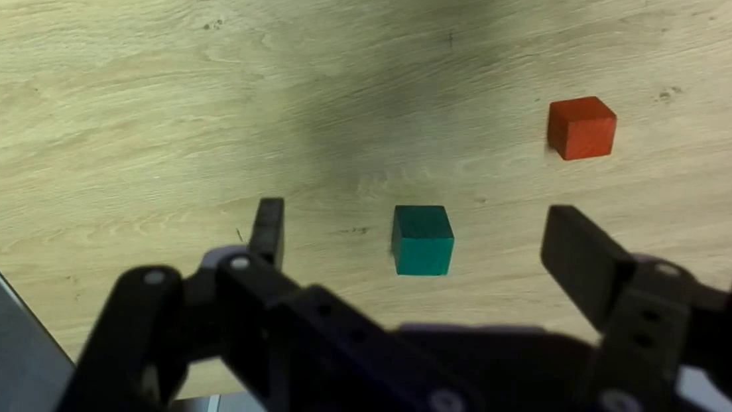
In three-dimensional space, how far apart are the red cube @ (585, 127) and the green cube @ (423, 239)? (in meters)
approximately 0.166 m
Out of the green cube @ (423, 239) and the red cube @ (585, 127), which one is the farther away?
the green cube
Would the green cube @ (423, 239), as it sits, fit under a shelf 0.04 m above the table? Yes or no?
no
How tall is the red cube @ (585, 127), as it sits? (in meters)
approximately 0.048 m
